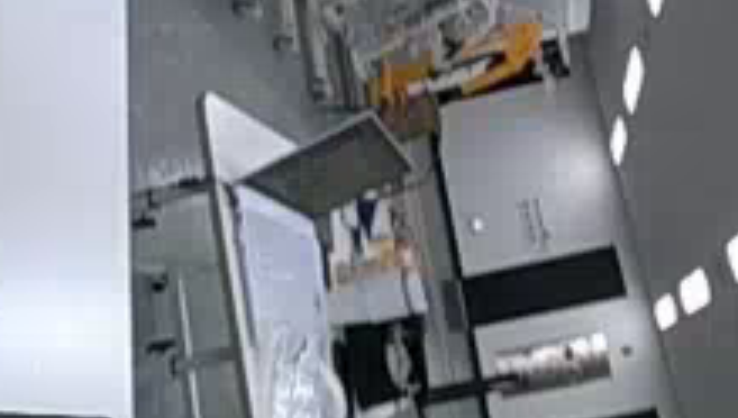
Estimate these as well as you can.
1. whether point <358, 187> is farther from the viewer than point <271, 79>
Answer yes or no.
no
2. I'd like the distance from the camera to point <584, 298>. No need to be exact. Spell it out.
nine hundred thirty-three centimetres
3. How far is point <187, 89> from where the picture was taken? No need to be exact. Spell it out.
two hundred eighty-seven centimetres
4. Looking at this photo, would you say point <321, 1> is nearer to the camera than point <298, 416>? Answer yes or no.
no
